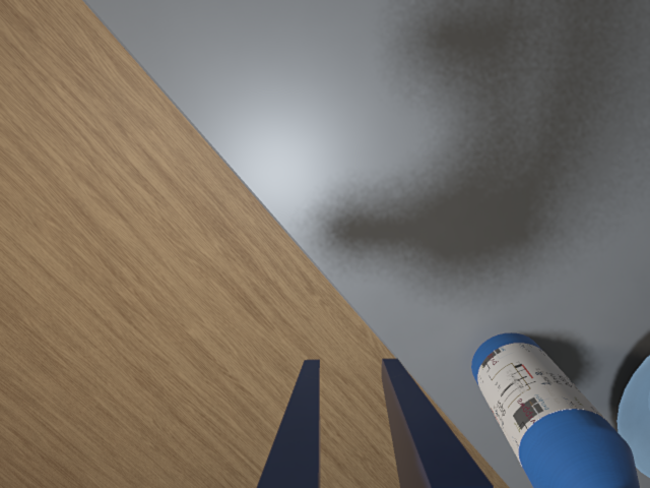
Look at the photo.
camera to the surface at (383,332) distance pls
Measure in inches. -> 11.9
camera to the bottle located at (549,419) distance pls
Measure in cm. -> 21.6
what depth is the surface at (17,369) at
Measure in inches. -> 56.1
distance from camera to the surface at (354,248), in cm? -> 28.3
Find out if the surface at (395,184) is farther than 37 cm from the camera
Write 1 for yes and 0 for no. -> 0
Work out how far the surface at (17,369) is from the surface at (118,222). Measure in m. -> 0.717
